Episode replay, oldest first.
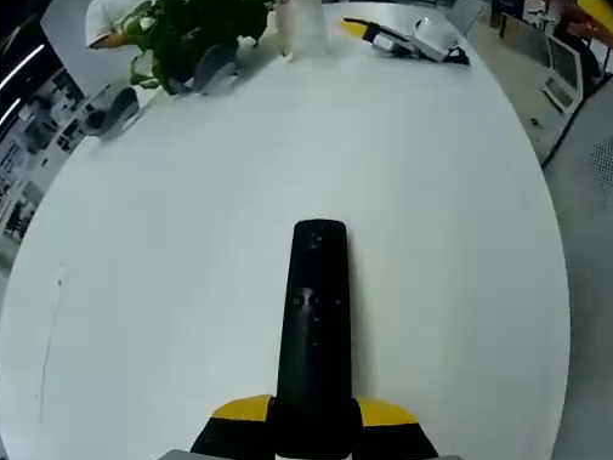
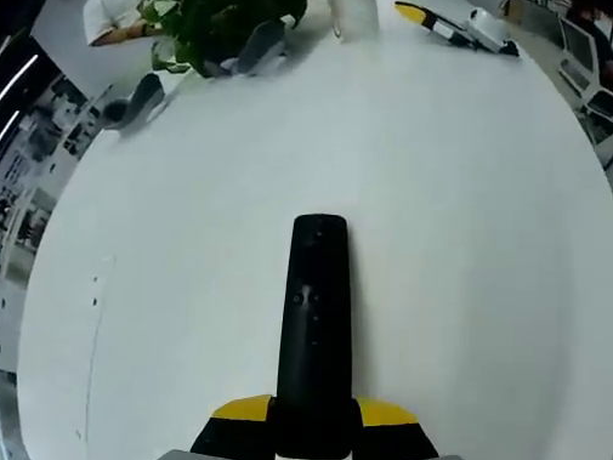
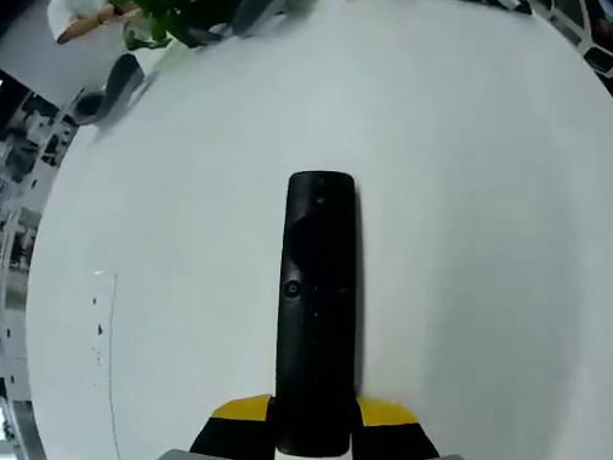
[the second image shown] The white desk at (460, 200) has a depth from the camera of 173 mm.
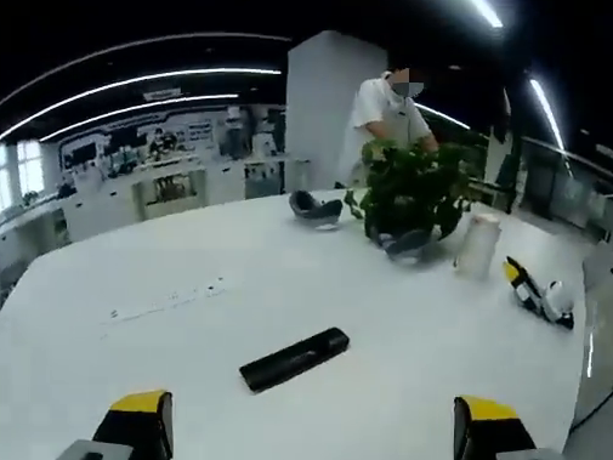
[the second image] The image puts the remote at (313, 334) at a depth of 115 mm.
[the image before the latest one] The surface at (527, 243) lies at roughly 112 mm from the camera.
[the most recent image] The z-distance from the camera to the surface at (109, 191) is 1809 mm.
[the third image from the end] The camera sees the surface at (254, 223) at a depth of 211 mm.
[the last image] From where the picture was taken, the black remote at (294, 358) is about 282 mm away.
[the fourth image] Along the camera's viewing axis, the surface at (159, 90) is 3065 mm out.
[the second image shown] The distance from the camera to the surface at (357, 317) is 155 mm.
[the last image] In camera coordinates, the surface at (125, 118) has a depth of 2952 mm.
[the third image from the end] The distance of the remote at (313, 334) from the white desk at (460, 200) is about 150 mm.
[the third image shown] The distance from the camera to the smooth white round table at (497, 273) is 113 mm.
